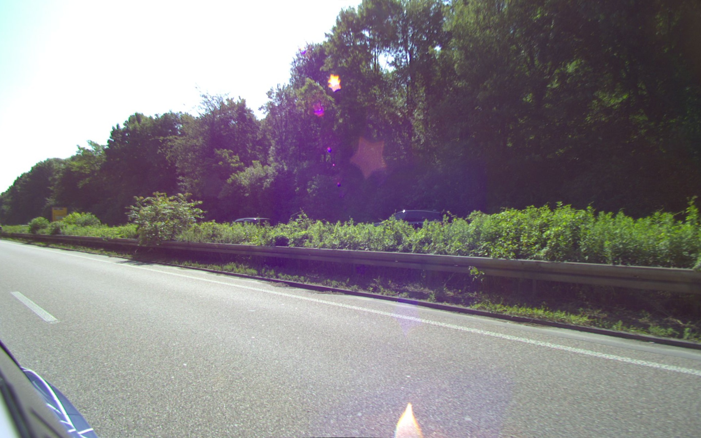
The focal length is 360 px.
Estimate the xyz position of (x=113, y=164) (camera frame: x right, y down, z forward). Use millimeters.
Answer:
(-44049, -9780, 69390)

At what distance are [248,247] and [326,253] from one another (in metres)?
3.51

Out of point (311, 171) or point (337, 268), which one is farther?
point (311, 171)

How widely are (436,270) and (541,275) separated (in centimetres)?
180

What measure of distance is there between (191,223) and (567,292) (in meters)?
15.5

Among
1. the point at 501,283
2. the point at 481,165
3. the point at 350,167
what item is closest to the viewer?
the point at 501,283

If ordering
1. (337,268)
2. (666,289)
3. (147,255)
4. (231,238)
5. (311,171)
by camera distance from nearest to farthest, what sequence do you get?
(666,289), (337,268), (231,238), (147,255), (311,171)

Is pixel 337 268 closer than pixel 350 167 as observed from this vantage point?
Yes

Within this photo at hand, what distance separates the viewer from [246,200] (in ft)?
133

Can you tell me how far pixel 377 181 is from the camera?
28165mm

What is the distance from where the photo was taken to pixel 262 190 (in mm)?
37005

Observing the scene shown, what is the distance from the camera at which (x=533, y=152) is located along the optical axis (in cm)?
2084

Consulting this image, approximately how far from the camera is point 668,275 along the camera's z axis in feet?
15.6

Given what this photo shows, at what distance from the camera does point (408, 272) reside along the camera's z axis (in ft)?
26.9

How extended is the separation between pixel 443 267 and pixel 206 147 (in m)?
49.9

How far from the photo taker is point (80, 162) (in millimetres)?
79196

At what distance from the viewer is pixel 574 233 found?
6015 mm

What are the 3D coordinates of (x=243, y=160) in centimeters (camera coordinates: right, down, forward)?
(-1636, -896, 5882)

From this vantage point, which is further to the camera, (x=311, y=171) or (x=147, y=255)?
(x=311, y=171)

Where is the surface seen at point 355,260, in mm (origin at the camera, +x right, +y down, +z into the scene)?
(247, 941, 8347)

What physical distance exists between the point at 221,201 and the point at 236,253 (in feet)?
106

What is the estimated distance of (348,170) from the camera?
100.0 feet

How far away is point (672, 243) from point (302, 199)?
97.4 ft
